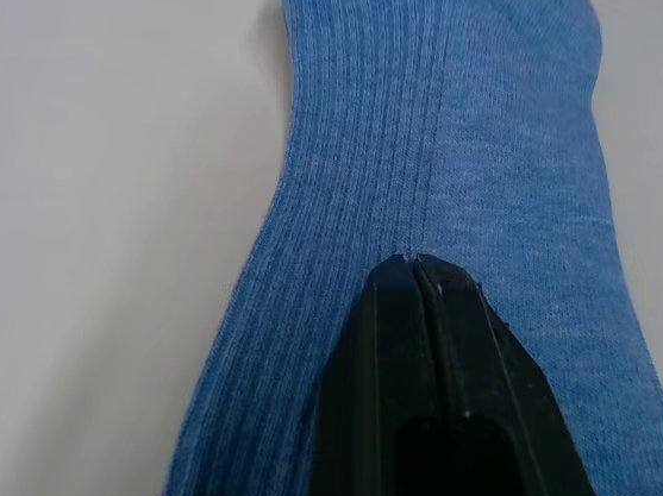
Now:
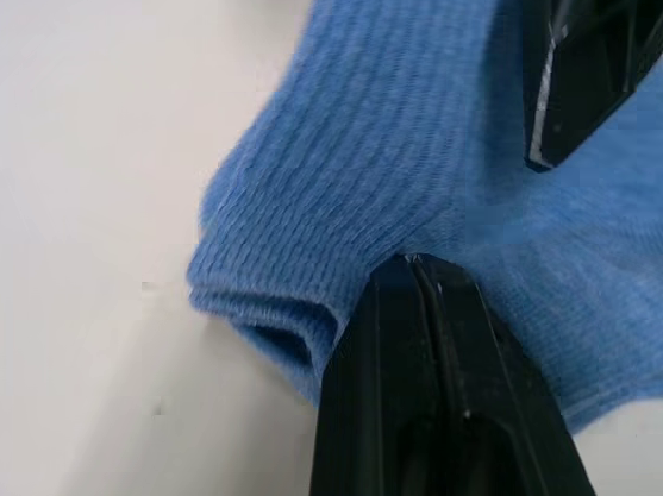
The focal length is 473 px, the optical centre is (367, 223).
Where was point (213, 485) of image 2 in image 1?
out of view
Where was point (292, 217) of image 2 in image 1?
moved
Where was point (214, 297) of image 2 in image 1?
moved
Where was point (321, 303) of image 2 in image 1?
moved
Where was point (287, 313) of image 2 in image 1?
moved
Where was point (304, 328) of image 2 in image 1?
moved
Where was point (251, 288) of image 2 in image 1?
moved
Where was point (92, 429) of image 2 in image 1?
out of view
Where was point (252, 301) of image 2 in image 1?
moved
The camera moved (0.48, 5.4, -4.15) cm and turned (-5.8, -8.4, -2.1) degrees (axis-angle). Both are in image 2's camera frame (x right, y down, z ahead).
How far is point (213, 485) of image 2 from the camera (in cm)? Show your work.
Same point in image 1: out of view, so can't triangulate
Estimated depth ≈ 9.2 cm
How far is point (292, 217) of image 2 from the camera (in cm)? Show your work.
Same point in image 1: it moved, so can't triangulate
Estimated depth ≈ 8.5 cm
